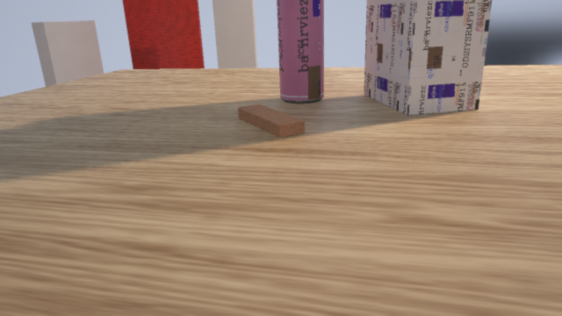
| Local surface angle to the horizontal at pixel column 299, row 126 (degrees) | 89 deg |
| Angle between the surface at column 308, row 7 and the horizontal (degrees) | 90 deg |
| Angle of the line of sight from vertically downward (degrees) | 71 deg |
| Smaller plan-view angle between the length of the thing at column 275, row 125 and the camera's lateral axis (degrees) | 61 deg |
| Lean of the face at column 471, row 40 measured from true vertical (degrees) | 0 deg |
